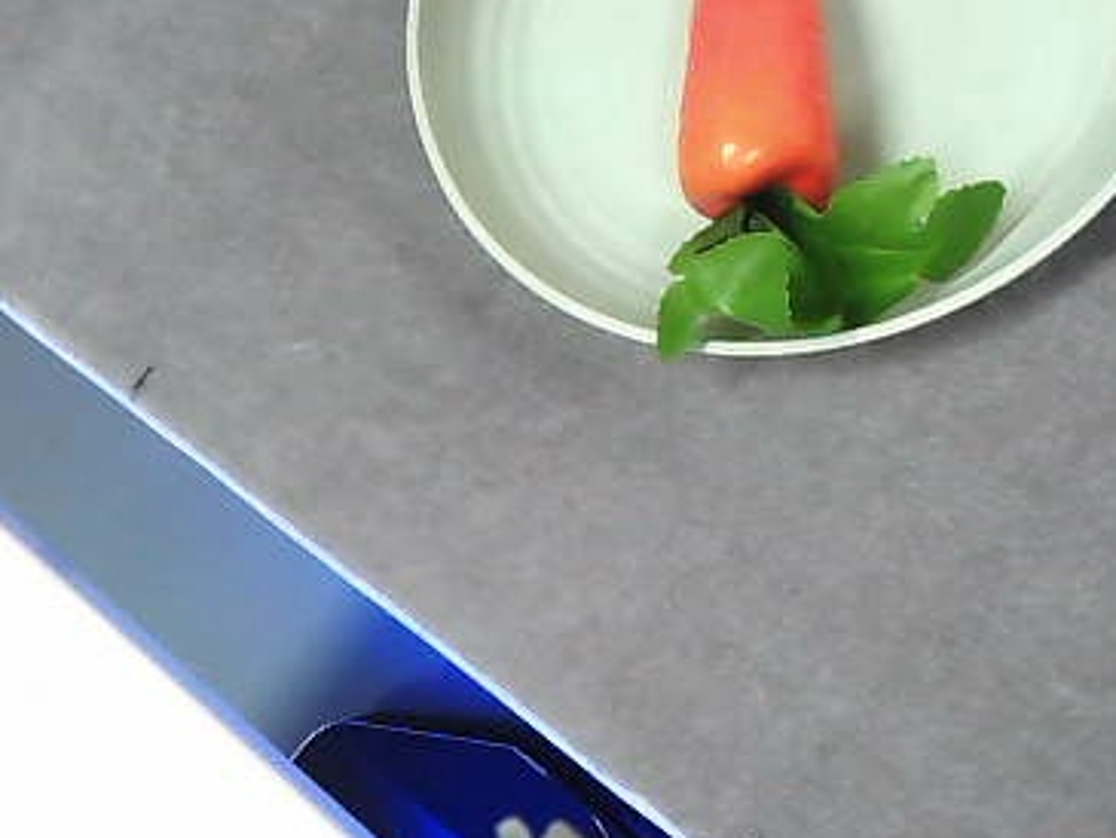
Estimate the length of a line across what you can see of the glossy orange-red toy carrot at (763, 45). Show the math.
Real size: about 3.2 cm
Edge pixels: (692, 45), (824, 45)
Apparent size = 824 - 692 = 132 px
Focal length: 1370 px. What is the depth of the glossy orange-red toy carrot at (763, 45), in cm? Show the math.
Depth = focal length * real size / apparent size = 1370 * 3.2 / 132 = 33.2 cm
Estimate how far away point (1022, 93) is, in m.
0.348
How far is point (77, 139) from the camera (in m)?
0.426
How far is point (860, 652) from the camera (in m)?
0.335
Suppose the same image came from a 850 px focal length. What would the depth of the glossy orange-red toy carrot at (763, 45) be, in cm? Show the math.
Depth = focal length * real size / apparent size = 850 * 3.2 / 132 = 20.6 cm
